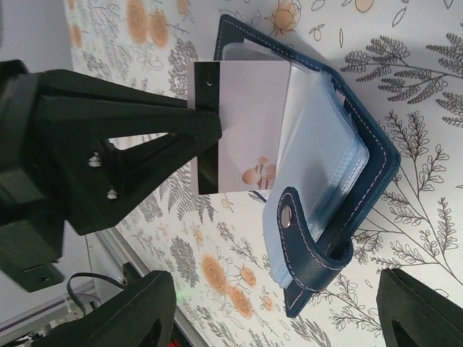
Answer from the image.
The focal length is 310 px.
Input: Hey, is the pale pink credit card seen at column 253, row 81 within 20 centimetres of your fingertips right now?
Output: yes
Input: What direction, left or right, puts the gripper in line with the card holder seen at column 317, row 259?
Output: right
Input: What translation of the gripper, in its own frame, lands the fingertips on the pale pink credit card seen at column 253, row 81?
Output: 1.5 centimetres to the left, then 4.7 centimetres up, then 9.6 centimetres forward
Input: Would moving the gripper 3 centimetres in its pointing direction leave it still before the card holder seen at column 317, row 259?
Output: no
